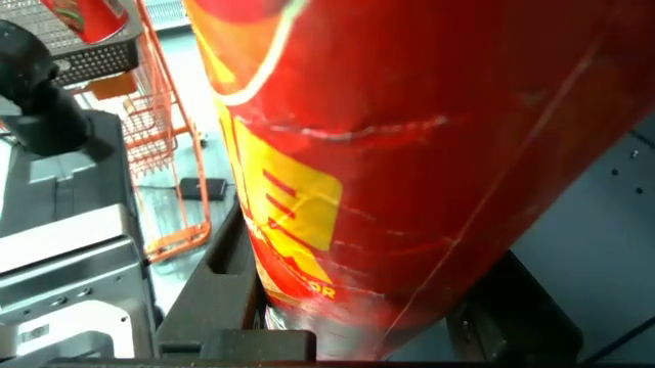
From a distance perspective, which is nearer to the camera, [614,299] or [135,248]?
[614,299]

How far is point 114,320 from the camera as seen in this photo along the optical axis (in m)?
0.355

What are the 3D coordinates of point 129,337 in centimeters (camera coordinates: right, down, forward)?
(-20.3, 16.0, 34.2)

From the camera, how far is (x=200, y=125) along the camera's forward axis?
5.333ft

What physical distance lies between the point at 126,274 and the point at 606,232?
520mm

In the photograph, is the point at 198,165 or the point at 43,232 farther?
the point at 198,165

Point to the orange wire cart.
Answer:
(175, 153)

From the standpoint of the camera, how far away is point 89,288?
38.5 cm

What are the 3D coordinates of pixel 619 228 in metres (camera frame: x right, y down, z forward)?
(0.281, 0.044, 0.317)

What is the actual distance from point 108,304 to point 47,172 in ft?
0.712

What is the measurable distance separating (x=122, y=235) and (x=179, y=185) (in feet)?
3.655

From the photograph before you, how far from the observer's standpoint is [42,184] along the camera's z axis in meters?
0.441

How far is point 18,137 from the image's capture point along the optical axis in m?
0.433

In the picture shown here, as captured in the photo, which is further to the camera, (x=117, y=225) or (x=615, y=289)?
(x=117, y=225)

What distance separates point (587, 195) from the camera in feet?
1.113

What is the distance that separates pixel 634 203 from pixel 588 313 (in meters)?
0.125

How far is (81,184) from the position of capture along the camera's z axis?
0.447 m

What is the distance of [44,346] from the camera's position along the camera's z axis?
339mm
